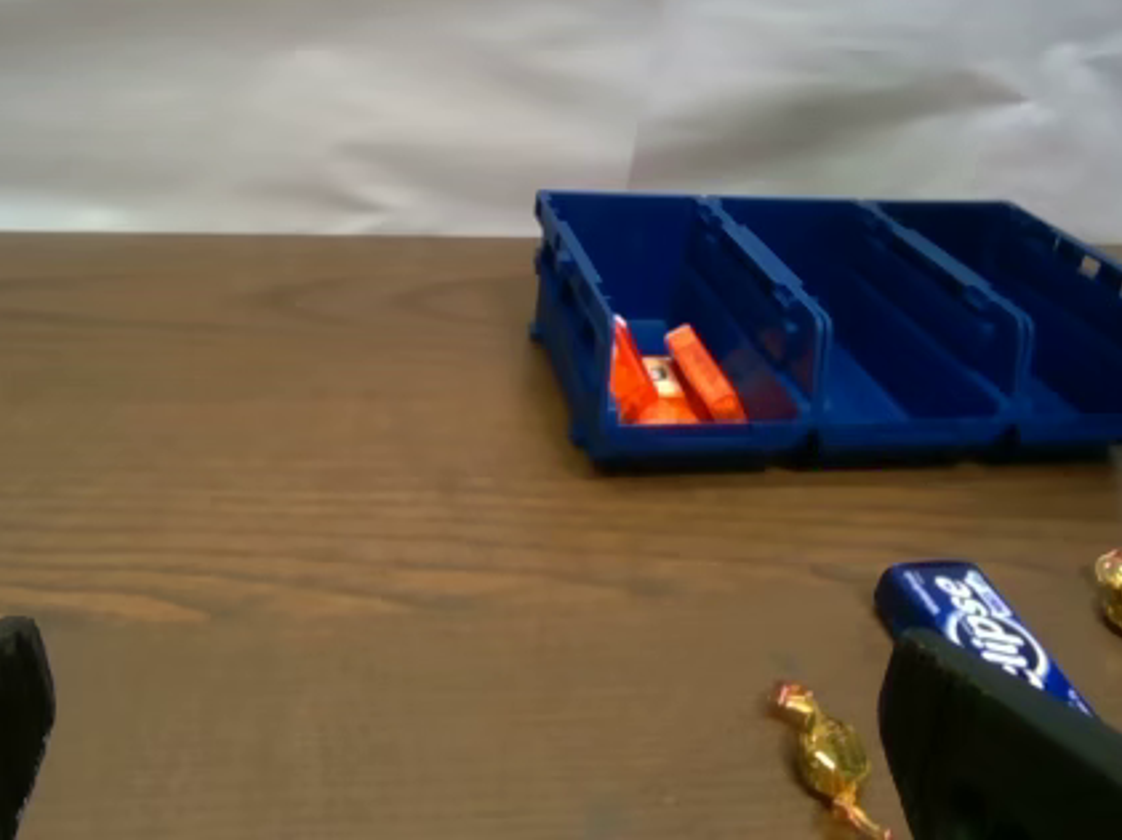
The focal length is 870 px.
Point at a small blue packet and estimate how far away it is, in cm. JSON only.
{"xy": [936, 596], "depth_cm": 31.6}
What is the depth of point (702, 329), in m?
0.479
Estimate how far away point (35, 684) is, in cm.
9.8
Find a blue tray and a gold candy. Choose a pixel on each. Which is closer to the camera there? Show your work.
Blue tray: pixel (920, 329), depth ≈ 45.1 cm
Gold candy: pixel (830, 748), depth ≈ 27.5 cm
Compare the depths: 27.5 < 45.1
Closer: gold candy
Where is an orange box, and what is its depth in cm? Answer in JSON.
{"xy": [707, 382], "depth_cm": 42.0}
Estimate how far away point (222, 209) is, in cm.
60.7
